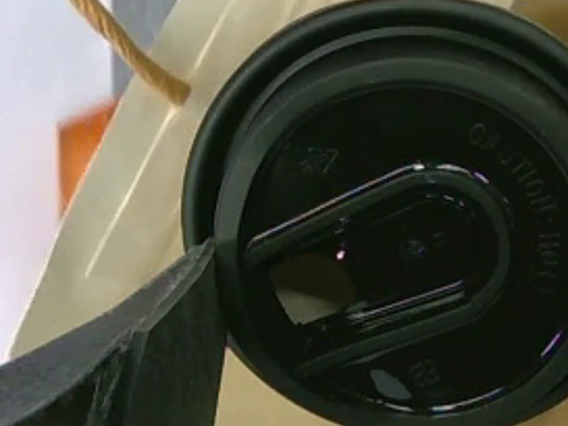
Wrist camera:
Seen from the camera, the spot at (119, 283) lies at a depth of 18.3 cm.
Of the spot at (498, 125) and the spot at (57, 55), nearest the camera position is the spot at (498, 125).
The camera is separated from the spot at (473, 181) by 13.4 cm.
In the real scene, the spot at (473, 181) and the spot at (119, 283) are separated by 8.4 cm, point to point.
